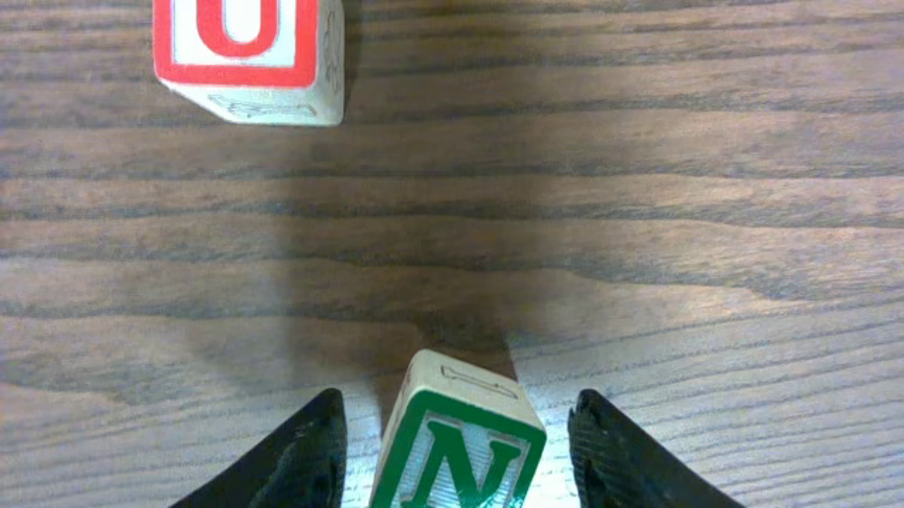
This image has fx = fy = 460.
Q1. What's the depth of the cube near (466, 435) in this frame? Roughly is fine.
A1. 4 inches

